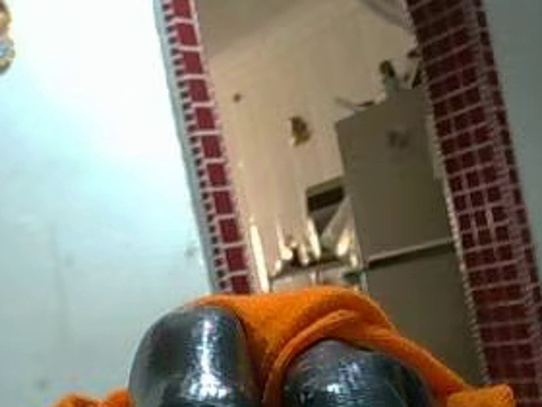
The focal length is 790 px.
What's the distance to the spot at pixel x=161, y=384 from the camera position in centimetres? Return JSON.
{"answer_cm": 7.4}
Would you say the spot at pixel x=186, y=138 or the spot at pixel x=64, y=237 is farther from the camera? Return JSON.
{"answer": "spot at pixel x=186, y=138"}
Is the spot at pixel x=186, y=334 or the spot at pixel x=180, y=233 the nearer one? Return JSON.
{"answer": "spot at pixel x=186, y=334"}
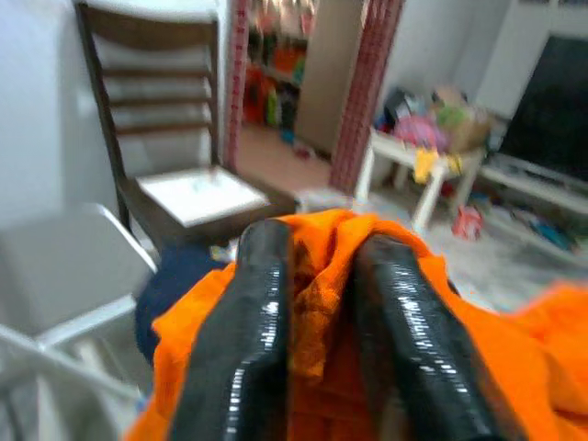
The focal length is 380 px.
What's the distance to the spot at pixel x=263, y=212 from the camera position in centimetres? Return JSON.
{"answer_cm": 99.6}
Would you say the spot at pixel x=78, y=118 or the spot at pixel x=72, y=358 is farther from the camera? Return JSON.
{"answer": "spot at pixel x=78, y=118"}
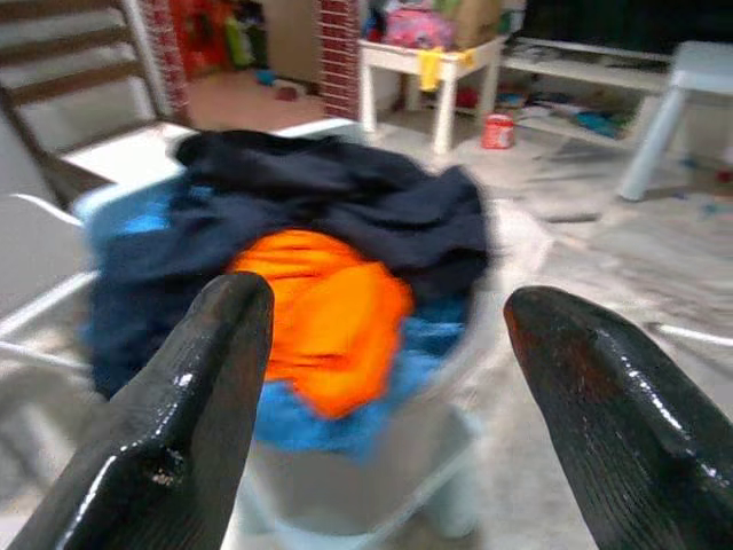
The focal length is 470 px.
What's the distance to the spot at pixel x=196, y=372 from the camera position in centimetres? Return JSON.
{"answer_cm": 6.4}
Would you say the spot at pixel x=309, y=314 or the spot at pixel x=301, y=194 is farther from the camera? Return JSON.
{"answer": "spot at pixel x=301, y=194"}
